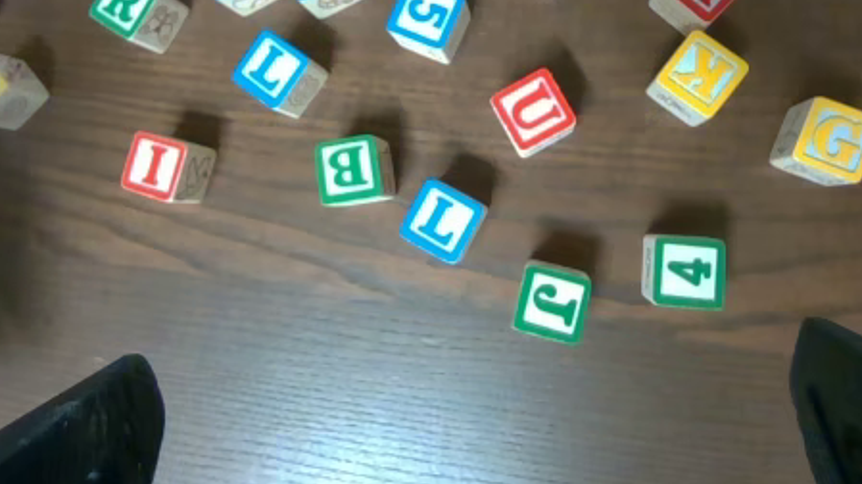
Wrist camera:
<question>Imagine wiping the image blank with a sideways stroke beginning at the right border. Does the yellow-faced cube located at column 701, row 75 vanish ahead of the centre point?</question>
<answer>yes</answer>
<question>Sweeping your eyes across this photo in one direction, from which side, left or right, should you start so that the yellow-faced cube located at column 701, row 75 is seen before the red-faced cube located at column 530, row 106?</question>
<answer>right</answer>
